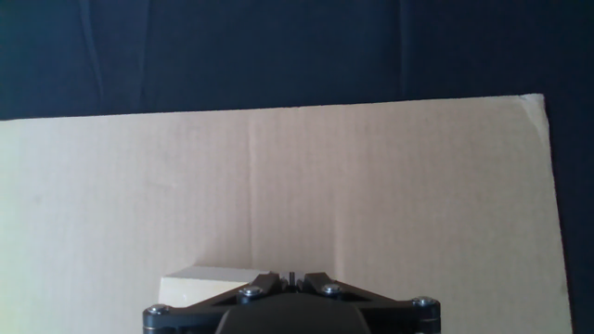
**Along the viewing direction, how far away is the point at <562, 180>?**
30.1 cm

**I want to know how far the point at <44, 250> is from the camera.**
30.4 cm

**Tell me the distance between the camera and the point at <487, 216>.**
29.6 cm

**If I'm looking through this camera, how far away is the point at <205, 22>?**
33.0 cm

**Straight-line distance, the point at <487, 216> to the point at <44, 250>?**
31.8 cm

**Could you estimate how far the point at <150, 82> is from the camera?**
32.4 cm

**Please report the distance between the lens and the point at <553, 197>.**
29.7 cm

